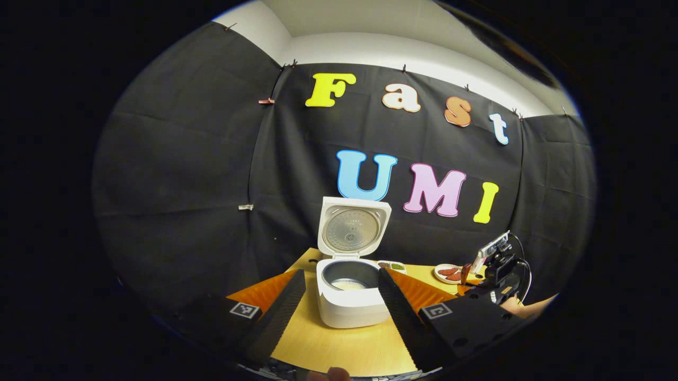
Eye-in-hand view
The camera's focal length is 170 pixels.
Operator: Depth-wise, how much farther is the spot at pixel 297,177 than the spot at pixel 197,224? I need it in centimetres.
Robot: 37.9 centimeters.
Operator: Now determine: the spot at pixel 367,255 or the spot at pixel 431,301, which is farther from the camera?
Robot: The spot at pixel 367,255.
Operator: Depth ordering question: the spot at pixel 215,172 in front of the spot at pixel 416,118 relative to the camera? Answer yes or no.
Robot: Yes.
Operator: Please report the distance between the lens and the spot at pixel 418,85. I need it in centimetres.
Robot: 77.8 centimeters.
